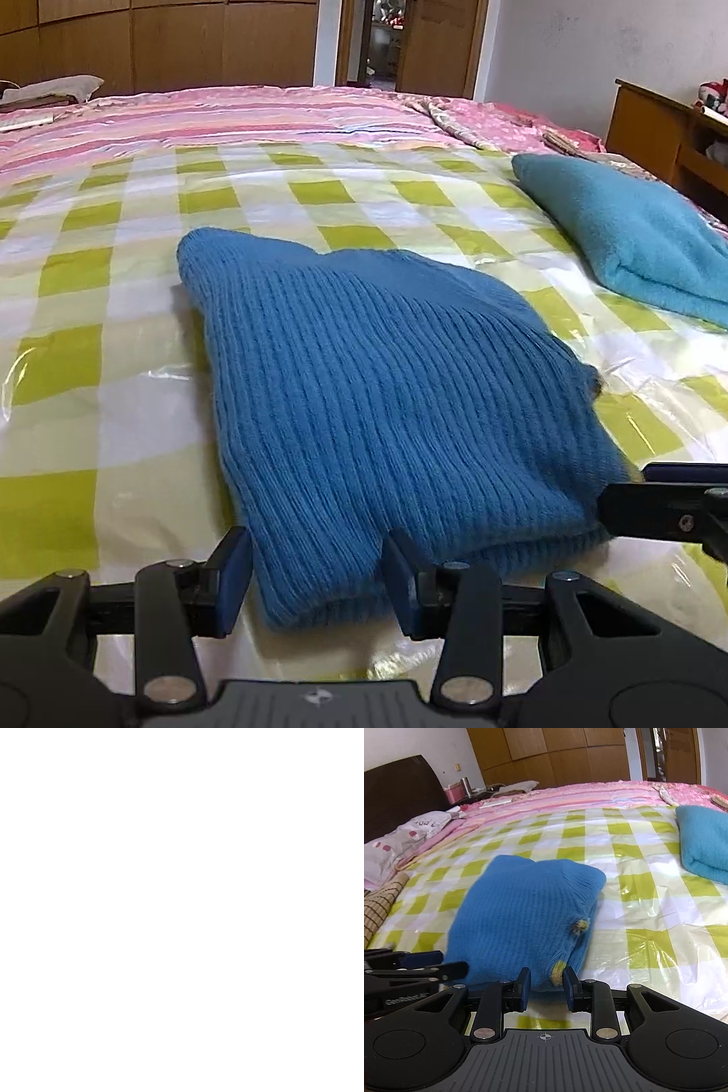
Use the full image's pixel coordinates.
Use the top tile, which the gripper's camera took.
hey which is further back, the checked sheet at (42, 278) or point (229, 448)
It would be the checked sheet at (42, 278).
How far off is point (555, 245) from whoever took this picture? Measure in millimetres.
462 millimetres or so.
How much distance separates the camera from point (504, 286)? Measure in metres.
I'd estimate 0.311 metres.
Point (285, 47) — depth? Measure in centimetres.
Approximately 200.0 centimetres.
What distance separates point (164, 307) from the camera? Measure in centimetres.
I'd estimate 30.1 centimetres.
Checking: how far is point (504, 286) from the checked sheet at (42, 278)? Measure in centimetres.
Approximately 32.4 centimetres.
